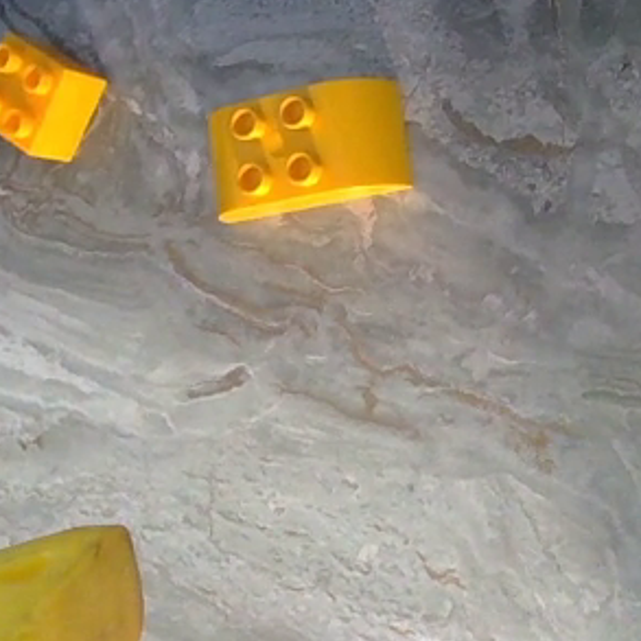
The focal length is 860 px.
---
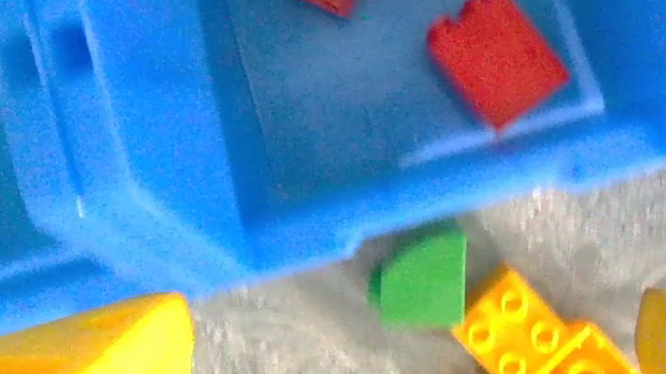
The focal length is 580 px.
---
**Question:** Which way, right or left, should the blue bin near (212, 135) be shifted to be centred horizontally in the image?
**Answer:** right

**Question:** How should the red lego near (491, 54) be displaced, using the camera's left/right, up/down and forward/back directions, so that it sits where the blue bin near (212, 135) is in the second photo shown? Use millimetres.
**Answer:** left 85, down 26, back 27

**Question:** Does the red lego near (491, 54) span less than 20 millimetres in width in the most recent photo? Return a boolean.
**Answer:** False

